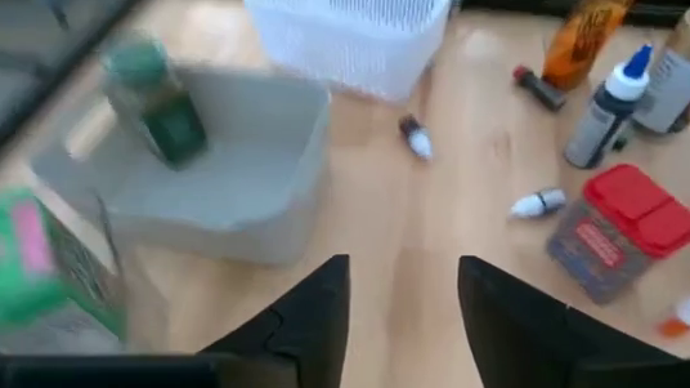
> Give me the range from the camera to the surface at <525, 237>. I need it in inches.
13.2
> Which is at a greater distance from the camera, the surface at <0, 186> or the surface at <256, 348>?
surface at <0, 186>
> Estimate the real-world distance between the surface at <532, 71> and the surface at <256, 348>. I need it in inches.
18.4
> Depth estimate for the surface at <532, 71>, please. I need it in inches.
17.5
